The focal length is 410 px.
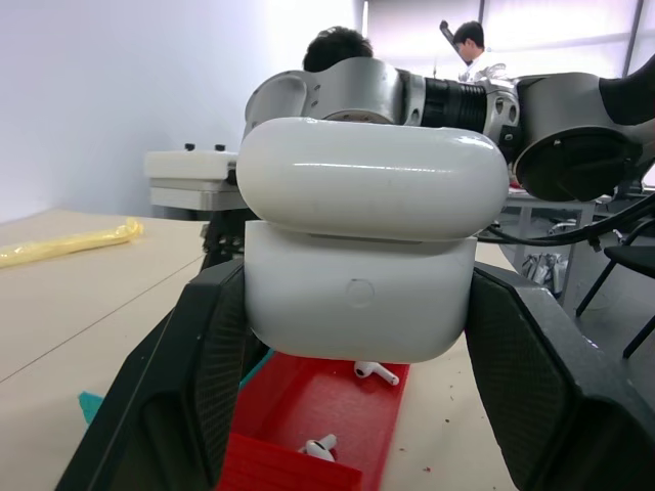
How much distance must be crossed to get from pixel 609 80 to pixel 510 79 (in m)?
0.057

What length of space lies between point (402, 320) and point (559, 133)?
8.56 inches

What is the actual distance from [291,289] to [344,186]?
0.025m

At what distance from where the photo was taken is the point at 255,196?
0.261 feet

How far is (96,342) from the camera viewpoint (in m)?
0.383

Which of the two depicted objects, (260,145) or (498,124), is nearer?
(260,145)

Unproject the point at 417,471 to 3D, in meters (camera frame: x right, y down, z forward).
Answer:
(0.058, 0.142, 0.255)

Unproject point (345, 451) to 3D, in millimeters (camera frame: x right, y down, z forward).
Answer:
(12, 130, 256)

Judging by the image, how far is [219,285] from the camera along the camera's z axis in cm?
7.8

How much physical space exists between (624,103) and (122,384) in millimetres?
291

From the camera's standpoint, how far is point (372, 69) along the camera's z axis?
233 millimetres

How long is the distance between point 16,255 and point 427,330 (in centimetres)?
66.1

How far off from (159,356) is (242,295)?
27 millimetres

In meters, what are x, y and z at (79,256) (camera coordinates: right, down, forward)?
(-0.373, 0.011, 0.606)

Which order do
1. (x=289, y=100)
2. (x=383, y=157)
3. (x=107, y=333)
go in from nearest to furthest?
(x=383, y=157) < (x=289, y=100) < (x=107, y=333)

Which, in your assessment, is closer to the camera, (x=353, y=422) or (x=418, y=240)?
(x=418, y=240)

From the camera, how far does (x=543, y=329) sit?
0.211 ft

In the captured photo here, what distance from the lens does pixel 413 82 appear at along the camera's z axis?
0.806 ft

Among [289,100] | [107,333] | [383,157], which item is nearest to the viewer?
[383,157]

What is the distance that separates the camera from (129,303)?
46.2cm

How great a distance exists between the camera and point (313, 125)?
0.081 m

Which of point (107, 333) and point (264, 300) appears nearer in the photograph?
point (264, 300)

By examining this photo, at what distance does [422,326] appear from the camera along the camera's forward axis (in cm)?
8.5
